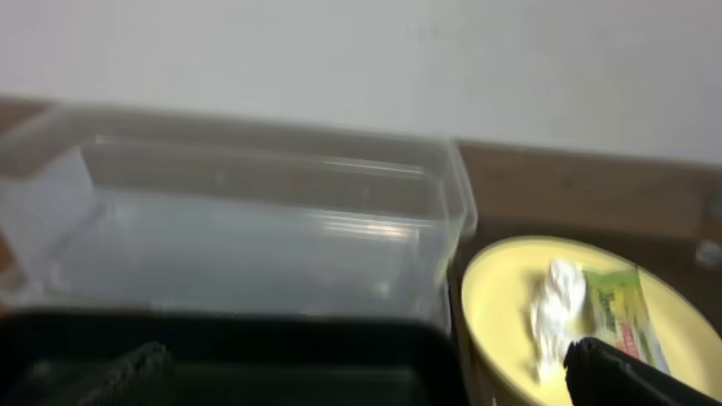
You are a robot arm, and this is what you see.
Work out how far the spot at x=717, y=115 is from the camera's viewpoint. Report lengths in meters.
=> Looks like 0.578 meters.
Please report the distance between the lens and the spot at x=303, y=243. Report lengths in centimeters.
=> 35.4 centimeters or so.
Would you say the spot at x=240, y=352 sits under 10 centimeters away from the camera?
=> no
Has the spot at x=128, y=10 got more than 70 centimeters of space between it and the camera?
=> no
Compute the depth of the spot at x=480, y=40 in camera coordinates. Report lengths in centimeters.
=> 53.4 centimeters.
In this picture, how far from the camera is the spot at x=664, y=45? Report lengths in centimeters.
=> 53.1 centimeters from the camera.
